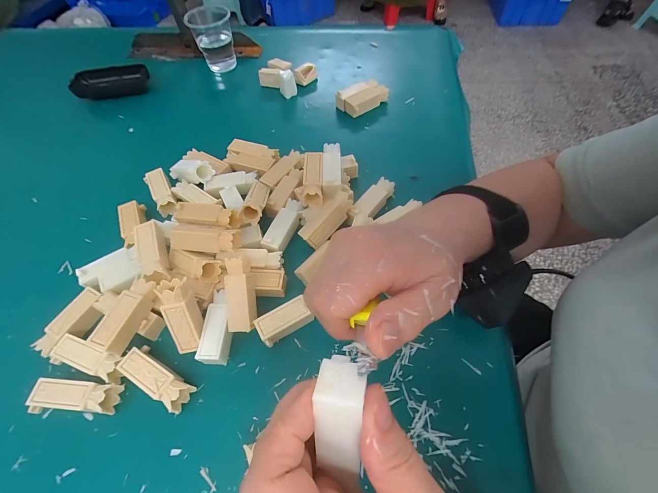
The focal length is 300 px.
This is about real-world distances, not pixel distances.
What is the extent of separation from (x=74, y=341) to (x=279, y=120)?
335 millimetres

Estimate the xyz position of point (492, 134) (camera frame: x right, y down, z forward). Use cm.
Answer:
(75.7, -51.7, 139.1)

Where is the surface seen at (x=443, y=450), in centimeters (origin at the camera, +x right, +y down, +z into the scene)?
(8.1, 14.5, 21.4)

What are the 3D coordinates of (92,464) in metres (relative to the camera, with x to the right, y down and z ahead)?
(-0.175, 0.162, 0.223)

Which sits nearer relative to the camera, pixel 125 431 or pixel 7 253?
pixel 125 431

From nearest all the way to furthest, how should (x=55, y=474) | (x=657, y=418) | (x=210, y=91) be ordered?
(x=657, y=418) → (x=55, y=474) → (x=210, y=91)

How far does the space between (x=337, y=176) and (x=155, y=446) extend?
280mm

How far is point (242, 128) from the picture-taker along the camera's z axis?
43.7 cm

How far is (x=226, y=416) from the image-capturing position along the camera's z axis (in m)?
0.235

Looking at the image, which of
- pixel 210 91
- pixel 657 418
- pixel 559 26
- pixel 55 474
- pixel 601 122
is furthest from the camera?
pixel 559 26

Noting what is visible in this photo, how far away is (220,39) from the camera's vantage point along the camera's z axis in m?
0.479

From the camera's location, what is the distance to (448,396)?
231 millimetres

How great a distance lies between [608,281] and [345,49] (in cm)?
51.4

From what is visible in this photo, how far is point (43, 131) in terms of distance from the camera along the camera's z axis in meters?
0.439

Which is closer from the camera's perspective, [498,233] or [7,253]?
[498,233]

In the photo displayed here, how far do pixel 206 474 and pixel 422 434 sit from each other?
15.7 cm

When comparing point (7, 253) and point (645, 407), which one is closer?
point (645, 407)

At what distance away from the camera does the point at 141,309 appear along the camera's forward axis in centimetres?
25.4

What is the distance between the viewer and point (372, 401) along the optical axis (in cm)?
11.5

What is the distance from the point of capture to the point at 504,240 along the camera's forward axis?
228mm

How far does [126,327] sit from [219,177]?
0.181 m

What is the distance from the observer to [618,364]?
0.191 metres

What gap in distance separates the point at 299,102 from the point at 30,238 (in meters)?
0.367
